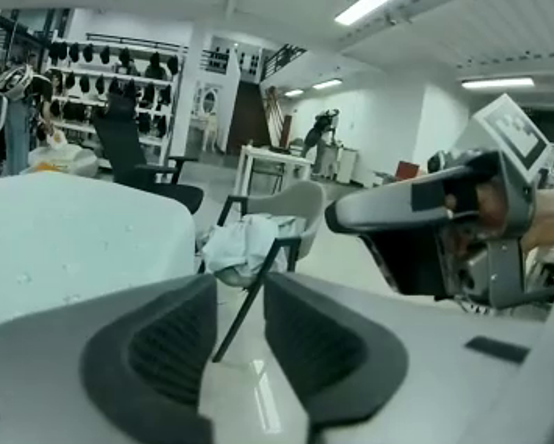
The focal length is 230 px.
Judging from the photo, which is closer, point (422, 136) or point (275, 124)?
point (422, 136)

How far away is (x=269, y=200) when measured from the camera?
1286mm

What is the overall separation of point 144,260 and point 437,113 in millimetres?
4722

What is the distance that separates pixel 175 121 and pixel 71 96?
1617 mm

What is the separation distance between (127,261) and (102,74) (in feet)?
10.739

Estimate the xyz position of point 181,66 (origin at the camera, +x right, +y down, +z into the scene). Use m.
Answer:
(-1.399, -2.303, 2.808)

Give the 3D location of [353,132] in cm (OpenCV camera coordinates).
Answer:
(173.2, -189.2, 487.0)

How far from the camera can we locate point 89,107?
230.3 centimetres

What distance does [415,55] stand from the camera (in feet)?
10.095

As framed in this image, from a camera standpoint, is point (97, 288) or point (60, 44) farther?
point (60, 44)

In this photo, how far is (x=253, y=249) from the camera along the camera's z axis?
0.946m

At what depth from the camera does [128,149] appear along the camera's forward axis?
1341 mm

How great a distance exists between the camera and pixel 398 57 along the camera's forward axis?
10.767 feet

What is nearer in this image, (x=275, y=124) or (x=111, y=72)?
(x=111, y=72)

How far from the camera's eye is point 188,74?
290.5cm

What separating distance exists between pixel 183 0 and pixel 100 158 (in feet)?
9.124

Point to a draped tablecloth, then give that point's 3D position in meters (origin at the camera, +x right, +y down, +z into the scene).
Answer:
[33, 246], at (-0.418, 0.072, 0.294)

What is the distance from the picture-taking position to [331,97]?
536.6 cm
